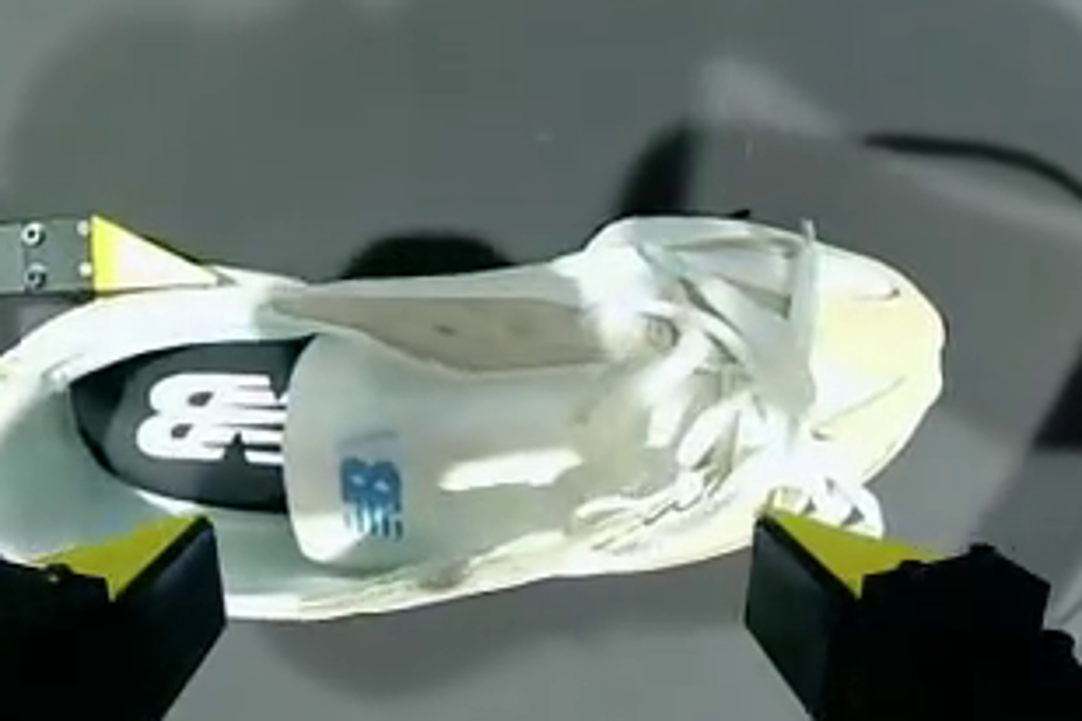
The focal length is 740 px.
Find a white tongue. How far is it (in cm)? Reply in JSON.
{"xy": [411, 460], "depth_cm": 15.3}
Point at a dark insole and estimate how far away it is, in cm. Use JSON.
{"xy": [183, 418], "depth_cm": 19.0}
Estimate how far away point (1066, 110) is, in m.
0.273
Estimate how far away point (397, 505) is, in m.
0.153
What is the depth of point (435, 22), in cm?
24.2
